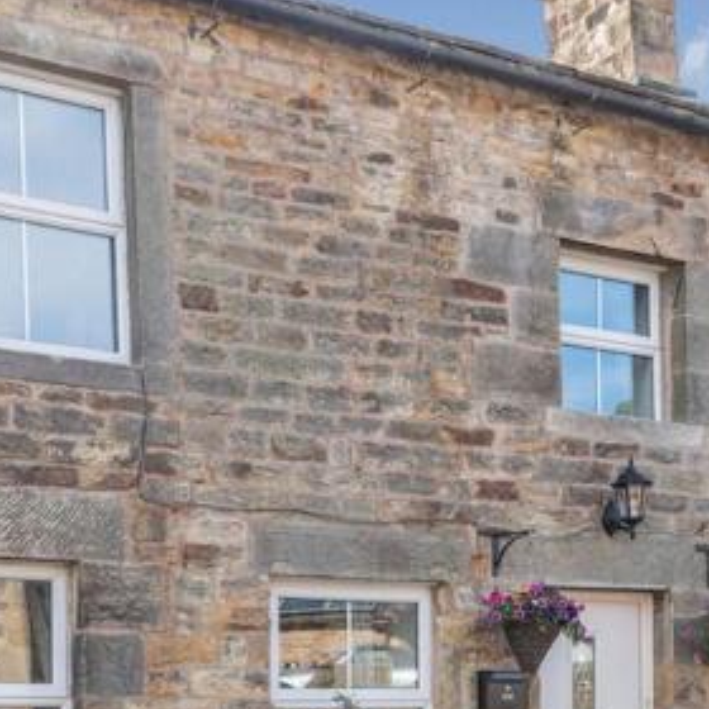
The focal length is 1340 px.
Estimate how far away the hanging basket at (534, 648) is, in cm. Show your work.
Endpoints: (502, 631), (560, 631)
True size ~ 31.2 cm
Size in pixels = 560 - 502 = 58 px
Depth = focal length * true size / size in pixels = 1340 * 31.2 / 58 = 720.8 cm
